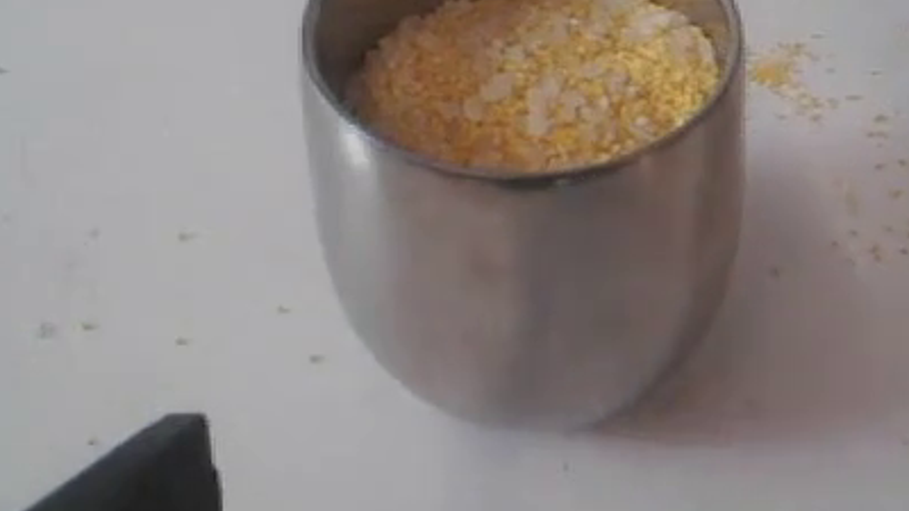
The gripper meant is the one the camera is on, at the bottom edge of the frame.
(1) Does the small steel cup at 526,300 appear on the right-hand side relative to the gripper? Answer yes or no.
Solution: no
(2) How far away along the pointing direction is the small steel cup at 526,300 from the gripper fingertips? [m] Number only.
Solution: 0.044
